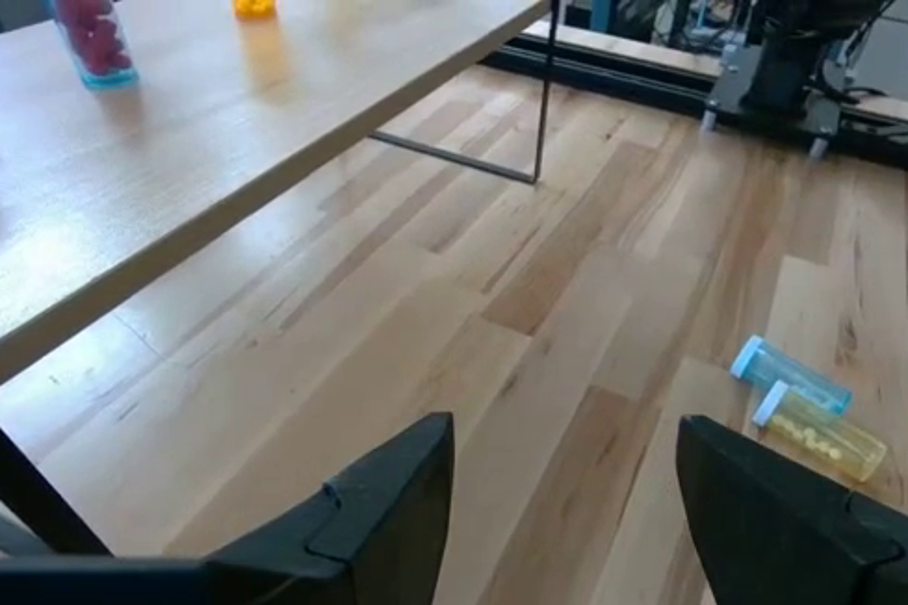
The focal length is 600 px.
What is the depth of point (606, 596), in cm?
25.8
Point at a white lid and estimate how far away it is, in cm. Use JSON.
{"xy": [764, 414], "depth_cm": 32.2}
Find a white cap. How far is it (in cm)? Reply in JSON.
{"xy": [754, 342], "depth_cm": 35.1}
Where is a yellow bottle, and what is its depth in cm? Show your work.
Pixel: (817, 429)
Edges: (763, 399), (876, 467)
Size in the image = √((876 − 763)² + (467 − 399)²) = 132 px
Actual size ≈ 6.8 cm
Depth = focal length × actual size ÷ size in the image = 600 × 6.8 ÷ 132 = 30.9 cm
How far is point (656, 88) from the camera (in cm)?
61.7
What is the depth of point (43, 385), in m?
0.317
